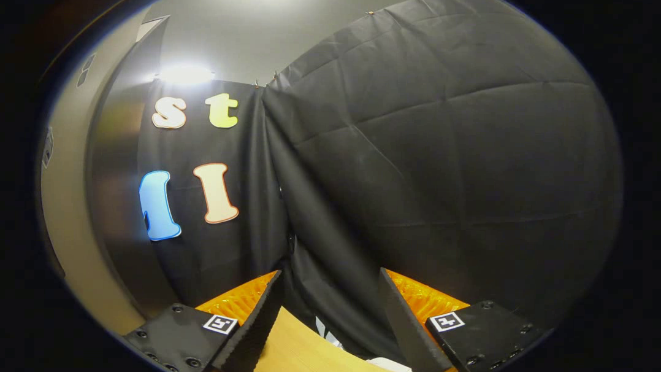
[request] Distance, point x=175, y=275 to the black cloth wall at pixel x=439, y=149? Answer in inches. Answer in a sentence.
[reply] I'd say 41.4 inches.
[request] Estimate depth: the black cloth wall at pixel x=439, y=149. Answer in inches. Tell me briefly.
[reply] Close to 18.0 inches.
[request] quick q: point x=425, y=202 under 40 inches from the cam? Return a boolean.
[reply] true
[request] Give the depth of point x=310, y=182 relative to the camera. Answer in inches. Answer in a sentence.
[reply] Point x=310, y=182 sits about 32.7 inches away.
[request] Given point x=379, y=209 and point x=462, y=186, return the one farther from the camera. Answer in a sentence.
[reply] Point x=379, y=209 is deeper.
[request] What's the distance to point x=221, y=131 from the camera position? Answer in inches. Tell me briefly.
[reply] Close to 35.7 inches.
